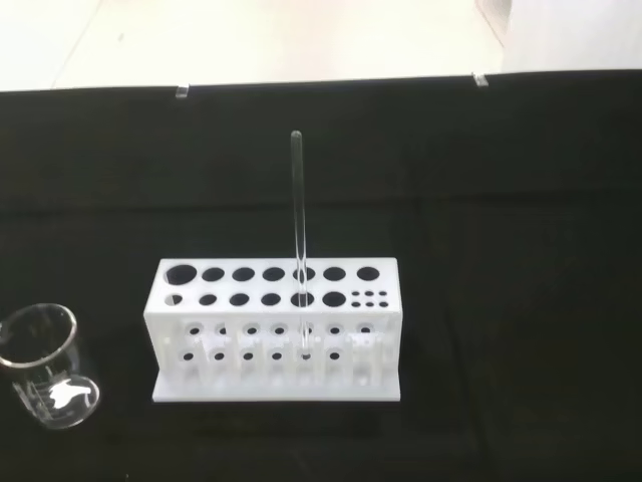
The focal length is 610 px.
- Could you estimate how much farther the spot at pixel (619, 39) is from the camera than the spot at pixel (36, 278)? Answer in mm. Just the number.
= 687
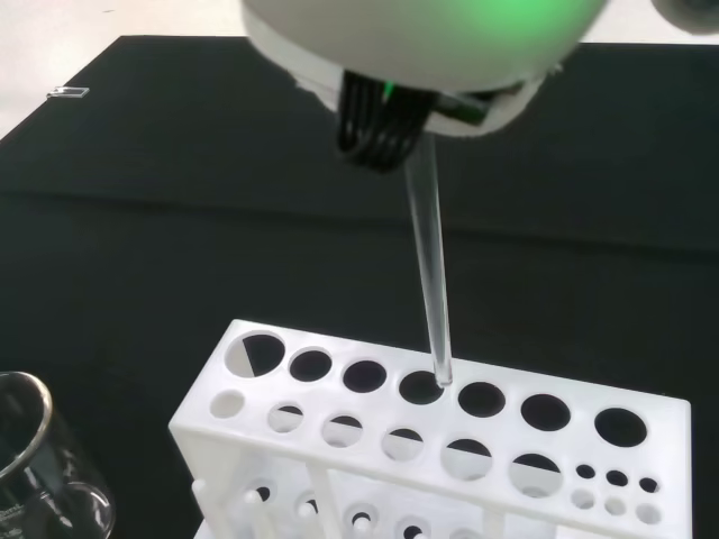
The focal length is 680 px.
- Could you estimate how much farther the spot at pixel (71, 439) is from the camera than the spot at pixel (511, 512)? Answer in mm. Just the number.
= 76
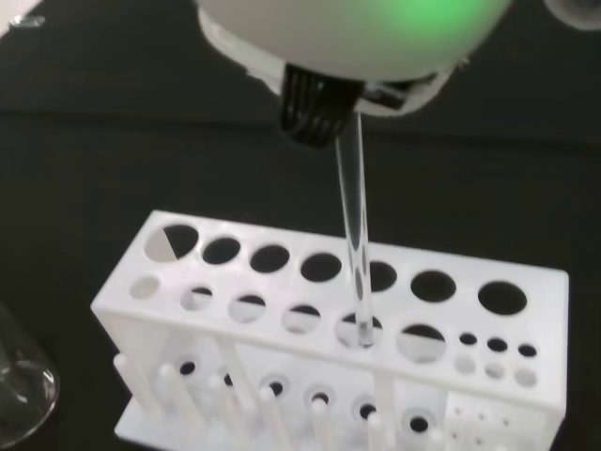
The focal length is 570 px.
- Could you estimate how much farther the spot at pixel (390, 189) is from the camera than the spot at pixel (366, 382)? Answer in mm. Just the number.
= 117
